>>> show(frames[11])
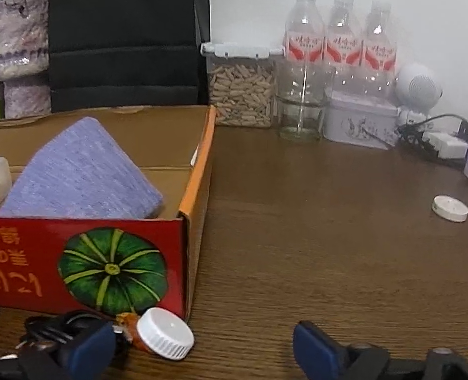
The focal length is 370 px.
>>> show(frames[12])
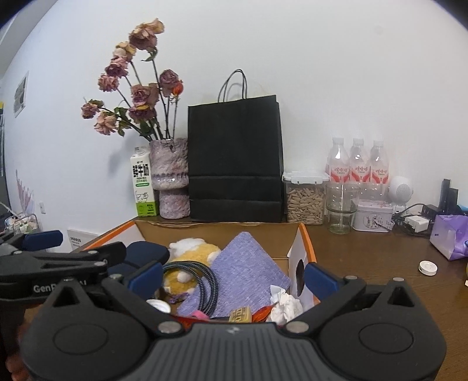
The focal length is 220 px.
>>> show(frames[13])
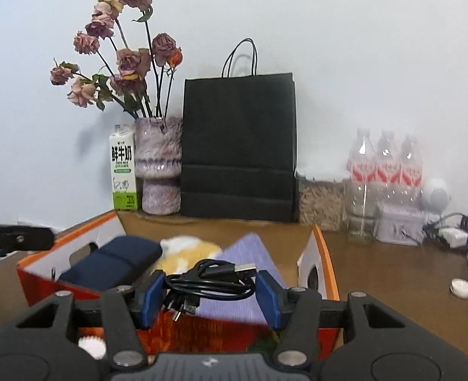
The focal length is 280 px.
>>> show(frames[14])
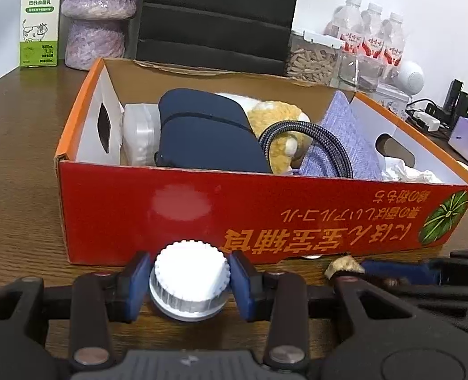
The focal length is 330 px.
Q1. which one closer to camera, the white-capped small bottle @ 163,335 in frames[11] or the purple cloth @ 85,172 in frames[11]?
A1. The white-capped small bottle.

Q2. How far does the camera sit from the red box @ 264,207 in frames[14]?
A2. 180 millimetres.

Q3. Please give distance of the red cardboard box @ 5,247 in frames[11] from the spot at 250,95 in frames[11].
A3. 437 millimetres.

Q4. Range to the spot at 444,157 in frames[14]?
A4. 287 millimetres.

